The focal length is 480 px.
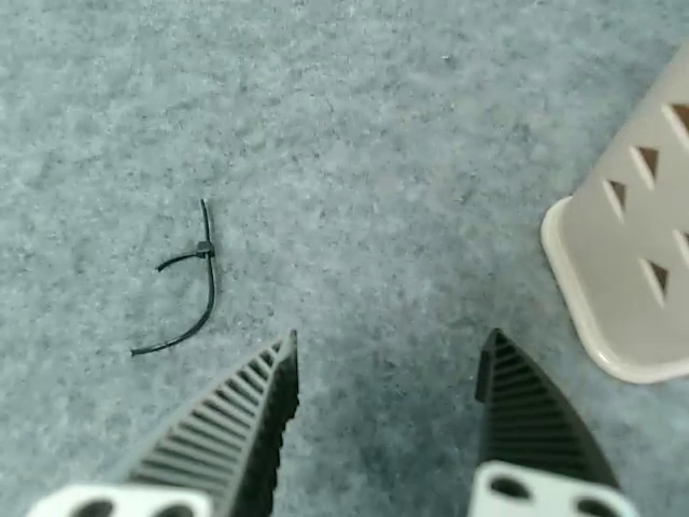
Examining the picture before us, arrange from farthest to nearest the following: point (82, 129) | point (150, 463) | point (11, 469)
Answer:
point (82, 129) → point (11, 469) → point (150, 463)

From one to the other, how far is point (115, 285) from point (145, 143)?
0.063m

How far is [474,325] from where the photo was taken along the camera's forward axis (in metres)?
0.176

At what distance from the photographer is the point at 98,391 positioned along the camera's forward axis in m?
0.165

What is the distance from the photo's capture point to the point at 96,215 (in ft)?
0.627

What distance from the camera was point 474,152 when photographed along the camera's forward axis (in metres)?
0.205

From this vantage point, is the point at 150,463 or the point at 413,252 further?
the point at 413,252

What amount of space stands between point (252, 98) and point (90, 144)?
70 mm

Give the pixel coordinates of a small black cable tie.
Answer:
(206, 249)

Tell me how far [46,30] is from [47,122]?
55mm

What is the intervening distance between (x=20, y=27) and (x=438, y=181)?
21.0 cm

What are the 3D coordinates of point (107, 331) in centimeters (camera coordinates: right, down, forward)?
(-8.3, 2.6, 17.3)

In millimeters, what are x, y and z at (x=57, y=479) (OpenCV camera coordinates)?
(-90, 70, 154)

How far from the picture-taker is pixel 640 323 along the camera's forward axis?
151mm

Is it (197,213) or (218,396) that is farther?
(197,213)

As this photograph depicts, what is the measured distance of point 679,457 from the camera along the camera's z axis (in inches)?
6.39

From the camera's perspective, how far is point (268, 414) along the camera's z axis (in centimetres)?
9.8

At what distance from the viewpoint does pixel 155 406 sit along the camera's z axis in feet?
0.534
